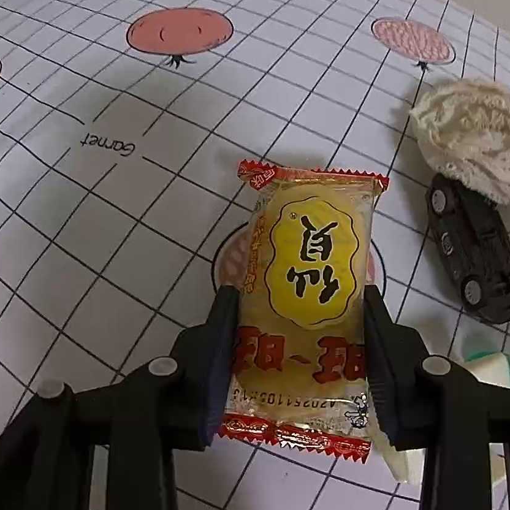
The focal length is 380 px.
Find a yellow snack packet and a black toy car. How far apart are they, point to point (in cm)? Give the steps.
Yellow snack packet: pixel (297, 388), depth ≈ 9.6 cm
Black toy car: pixel (474, 247), depth ≈ 14.6 cm
Difference across the image ≈ 8.2 cm
Depth difference = 14.6 - 9.6 = 5.0 cm
Total distance = √(difference across the image² + depth difference²) = √(8.2² + 5.0²) = 9.6 cm
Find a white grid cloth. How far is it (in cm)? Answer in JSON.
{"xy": [97, 244], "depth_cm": 14.3}
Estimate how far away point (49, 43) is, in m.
0.203
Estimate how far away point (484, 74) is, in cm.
26.5
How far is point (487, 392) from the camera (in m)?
0.070
